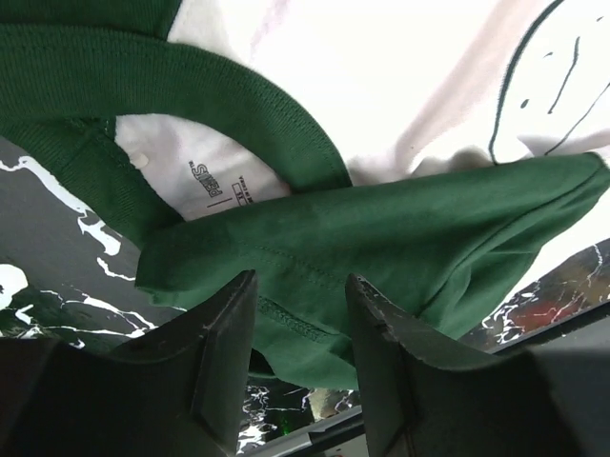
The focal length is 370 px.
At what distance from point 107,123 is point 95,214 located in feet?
0.14

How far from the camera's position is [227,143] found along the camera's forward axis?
0.14 metres

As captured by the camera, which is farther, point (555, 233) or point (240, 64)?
point (555, 233)

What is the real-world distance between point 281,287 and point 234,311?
0.198 ft

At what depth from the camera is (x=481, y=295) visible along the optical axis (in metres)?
0.23

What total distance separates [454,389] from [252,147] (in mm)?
112

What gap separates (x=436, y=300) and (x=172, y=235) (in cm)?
13.5

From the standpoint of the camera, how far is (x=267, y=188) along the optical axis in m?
0.15

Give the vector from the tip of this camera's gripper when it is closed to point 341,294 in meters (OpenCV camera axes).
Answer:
(0.019, 0.010, 0.026)

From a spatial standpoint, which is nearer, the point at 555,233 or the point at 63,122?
the point at 63,122

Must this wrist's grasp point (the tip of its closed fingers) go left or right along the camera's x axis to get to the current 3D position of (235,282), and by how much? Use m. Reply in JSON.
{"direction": "left", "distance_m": 0.022}

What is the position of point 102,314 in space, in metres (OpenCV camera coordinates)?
(-0.101, 0.041, 0.183)

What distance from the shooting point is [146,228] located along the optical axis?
148mm

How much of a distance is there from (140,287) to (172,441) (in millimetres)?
95

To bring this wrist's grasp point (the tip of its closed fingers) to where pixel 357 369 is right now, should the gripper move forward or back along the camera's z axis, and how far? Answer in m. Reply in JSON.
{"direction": "back", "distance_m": 0.021}

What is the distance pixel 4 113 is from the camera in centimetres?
10.9

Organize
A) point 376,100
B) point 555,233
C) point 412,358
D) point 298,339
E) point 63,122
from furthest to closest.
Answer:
point 555,233, point 298,339, point 376,100, point 63,122, point 412,358

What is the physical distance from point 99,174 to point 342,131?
0.296 ft

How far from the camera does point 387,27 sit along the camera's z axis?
0.12 meters

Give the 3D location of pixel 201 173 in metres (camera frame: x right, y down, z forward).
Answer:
(-0.040, -0.022, 0.141)

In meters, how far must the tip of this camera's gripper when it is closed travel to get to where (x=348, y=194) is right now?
0.04

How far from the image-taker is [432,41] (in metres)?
0.13

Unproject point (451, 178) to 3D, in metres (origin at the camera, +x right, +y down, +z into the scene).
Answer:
(0.064, -0.024, 0.164)

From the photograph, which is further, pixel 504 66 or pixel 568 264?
pixel 568 264

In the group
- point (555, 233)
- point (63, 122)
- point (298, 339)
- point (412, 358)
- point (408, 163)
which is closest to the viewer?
point (412, 358)

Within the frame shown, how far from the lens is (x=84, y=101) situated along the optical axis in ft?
0.37

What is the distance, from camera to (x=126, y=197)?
0.447 ft
